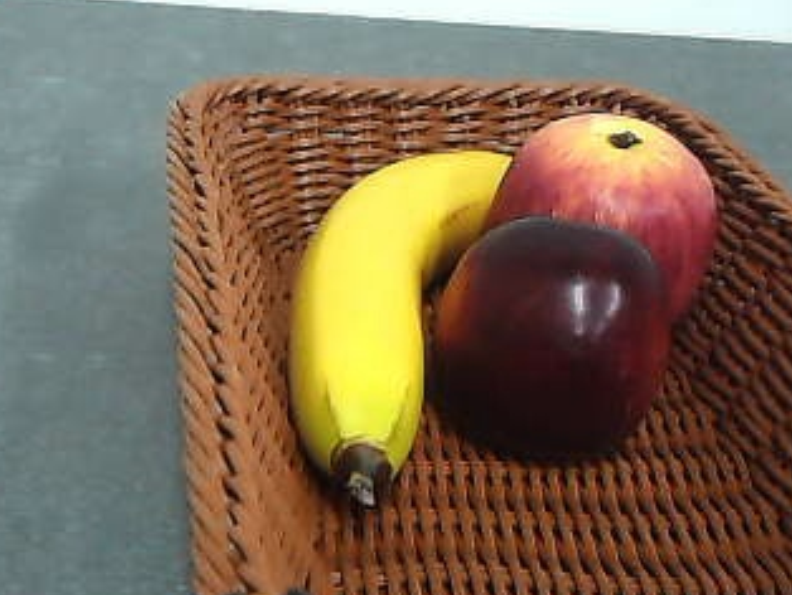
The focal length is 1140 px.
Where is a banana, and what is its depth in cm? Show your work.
Position in the image: (394, 230)
Edge pixels: (295, 282), (422, 325)
Size in pixels = √((422 − 295)² + (325 − 282)²) = 134 px
True size ≈ 3.9 cm
Distance = focal length × true size / size in pixels = 1140 × 3.9 / 134 = 33.2 cm
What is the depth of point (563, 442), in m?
0.31
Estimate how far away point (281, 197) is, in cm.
42.9
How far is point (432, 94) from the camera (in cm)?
42.9
